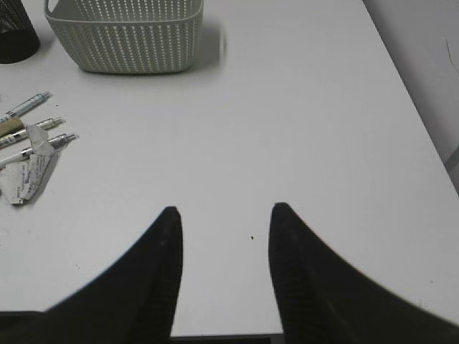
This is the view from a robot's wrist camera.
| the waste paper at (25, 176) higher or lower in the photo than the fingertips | Higher |
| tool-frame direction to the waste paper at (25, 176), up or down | Down |
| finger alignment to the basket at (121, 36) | Left by 5.1 inches, up by 1.1 inches |
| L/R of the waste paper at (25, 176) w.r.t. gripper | Left |
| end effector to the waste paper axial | 10.2 inches |
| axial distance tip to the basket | 15.0 inches |
